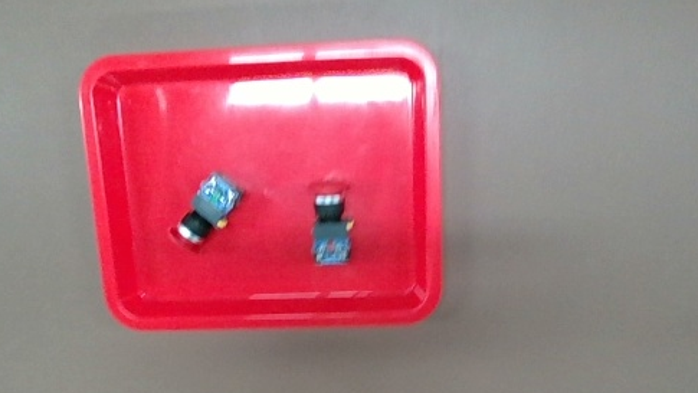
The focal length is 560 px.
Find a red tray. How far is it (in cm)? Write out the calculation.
Position in the image: (285, 120)
Opposite edges: (93, 193), (439, 179)
Size in pixels = √((439 − 93)² + (193 − 179)²) = 346 px
Real size ≈ 33.0 cm
Distance from the camera = focal length × real size ÷ size in pixels = 560 × 33.0 ÷ 346 = 53.4 cm
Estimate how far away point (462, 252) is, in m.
0.557
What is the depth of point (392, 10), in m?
0.516
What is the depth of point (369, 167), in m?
0.543
